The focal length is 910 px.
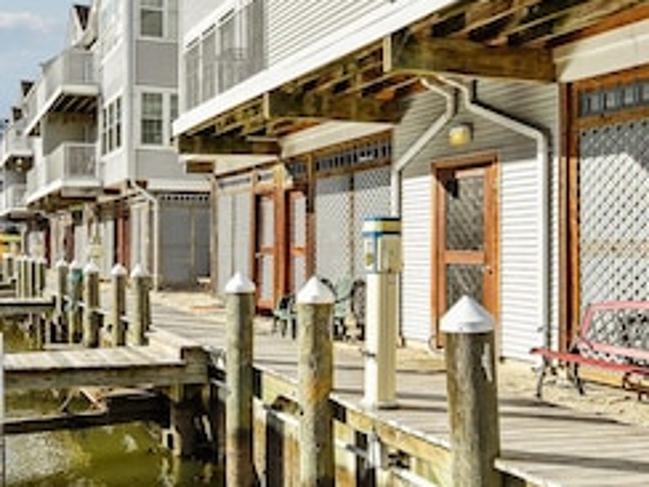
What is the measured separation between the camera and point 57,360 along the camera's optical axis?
10.5m

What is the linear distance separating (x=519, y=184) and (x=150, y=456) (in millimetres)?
5799

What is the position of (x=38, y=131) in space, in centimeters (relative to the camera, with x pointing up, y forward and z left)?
(424, 3320, 1083)

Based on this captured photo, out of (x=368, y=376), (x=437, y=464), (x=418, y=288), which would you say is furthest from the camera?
(x=418, y=288)

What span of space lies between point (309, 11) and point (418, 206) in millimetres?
2913

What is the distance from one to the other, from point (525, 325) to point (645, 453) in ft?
12.1

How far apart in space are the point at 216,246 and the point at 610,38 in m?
12.0

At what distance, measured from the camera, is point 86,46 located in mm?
31568

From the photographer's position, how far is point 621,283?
28.7ft

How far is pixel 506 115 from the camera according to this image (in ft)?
33.5

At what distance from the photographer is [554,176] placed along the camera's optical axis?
9.51 m

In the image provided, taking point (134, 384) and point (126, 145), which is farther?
point (126, 145)

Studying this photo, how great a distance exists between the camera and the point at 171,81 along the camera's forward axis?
24.4 meters

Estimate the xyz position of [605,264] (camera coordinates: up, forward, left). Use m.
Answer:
(-0.20, 8.94, -2.56)

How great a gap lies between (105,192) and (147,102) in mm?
4870

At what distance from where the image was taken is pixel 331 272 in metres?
14.2

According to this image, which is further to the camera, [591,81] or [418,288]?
[418,288]

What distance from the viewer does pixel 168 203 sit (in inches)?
974

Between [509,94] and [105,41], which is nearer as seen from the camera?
[509,94]

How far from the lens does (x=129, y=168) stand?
78.0 feet

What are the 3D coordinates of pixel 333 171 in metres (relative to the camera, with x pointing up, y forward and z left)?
(1.12, 14.39, -0.10)

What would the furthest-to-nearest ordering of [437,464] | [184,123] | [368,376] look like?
[184,123]
[368,376]
[437,464]

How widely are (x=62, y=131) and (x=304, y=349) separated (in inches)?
1082
